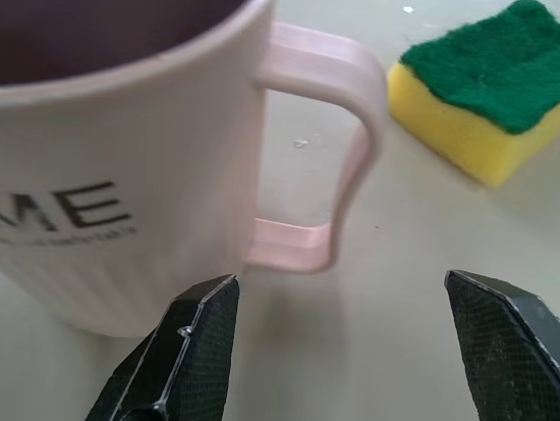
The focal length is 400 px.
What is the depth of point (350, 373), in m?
0.131
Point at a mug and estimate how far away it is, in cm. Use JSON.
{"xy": [119, 178], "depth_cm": 6.8}
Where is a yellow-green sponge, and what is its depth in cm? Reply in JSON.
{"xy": [486, 92], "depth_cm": 18.4}
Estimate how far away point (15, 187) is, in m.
0.063
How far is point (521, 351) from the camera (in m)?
0.067
